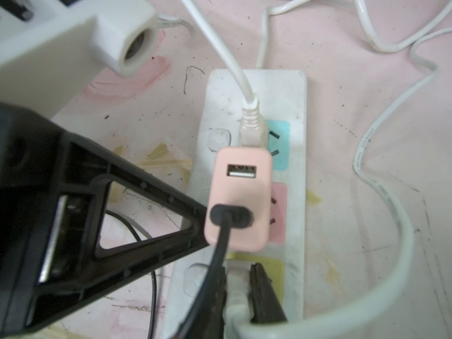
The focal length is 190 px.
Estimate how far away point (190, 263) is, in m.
0.120
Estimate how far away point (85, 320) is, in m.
0.140
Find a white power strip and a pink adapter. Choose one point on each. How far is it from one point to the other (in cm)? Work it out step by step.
White power strip: at (278, 87), depth ~ 14.8 cm
Pink adapter: at (242, 169), depth ~ 8.5 cm
Offset in the image plane ~ 6.6 cm
Depth offset = 14.8 - 8.5 = 6.3 cm
Distance = sqrt(offset in the image plane**2 + depth offset**2) = sqrt(6.6**2 + 6.3**2) = 9.1 cm
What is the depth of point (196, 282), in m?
0.115
